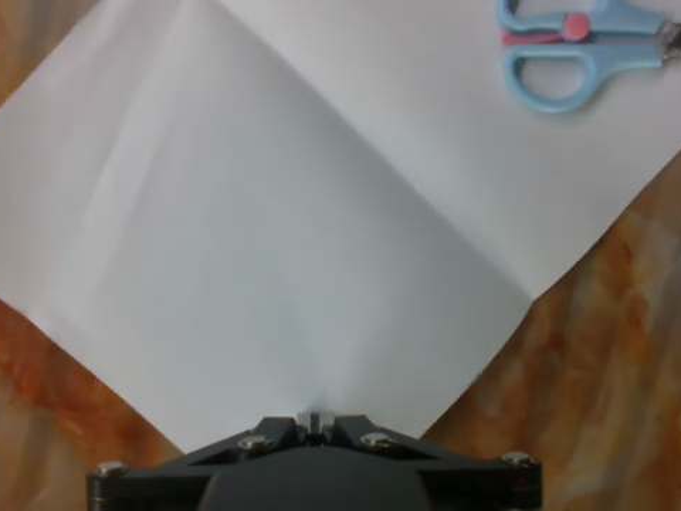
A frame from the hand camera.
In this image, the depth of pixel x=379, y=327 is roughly 26.6 cm.
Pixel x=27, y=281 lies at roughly 26.2 cm from the camera.
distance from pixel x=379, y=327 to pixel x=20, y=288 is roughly 14.9 cm
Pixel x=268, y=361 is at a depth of 26.6 cm.
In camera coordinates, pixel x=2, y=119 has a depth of 25.7 cm.
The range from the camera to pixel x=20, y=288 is 26.2 cm.
